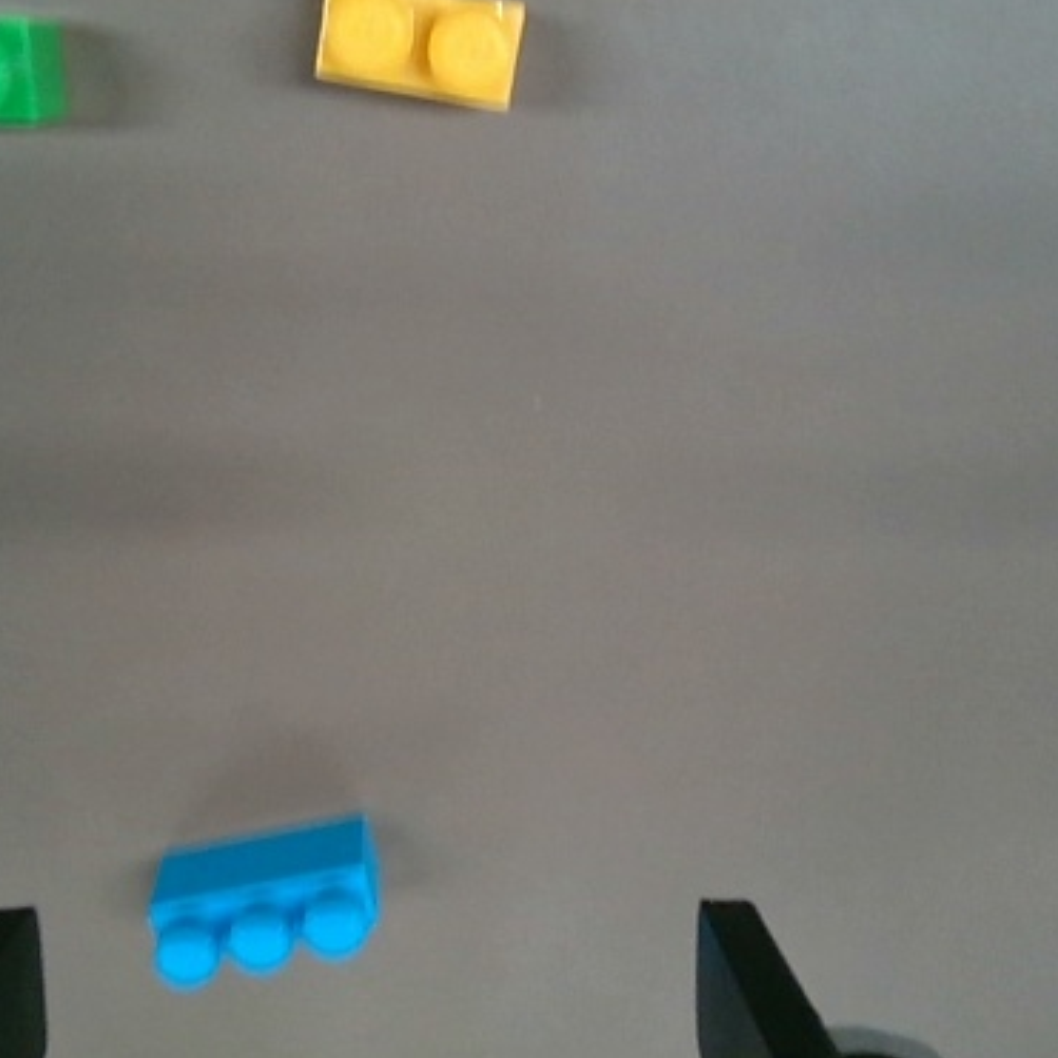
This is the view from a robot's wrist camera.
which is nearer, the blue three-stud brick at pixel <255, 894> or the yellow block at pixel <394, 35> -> yellow block
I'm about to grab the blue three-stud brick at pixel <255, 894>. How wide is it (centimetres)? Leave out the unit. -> 6
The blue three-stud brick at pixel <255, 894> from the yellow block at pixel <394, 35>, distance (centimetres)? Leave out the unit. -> 34
